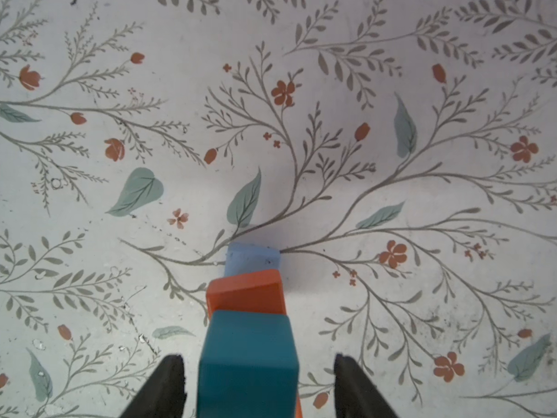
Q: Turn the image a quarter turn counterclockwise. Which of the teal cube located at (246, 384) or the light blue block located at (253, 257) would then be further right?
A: The teal cube
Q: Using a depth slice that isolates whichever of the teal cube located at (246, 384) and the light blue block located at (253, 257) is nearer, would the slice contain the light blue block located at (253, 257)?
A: No
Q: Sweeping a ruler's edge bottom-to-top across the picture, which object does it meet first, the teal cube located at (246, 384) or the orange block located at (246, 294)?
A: The teal cube
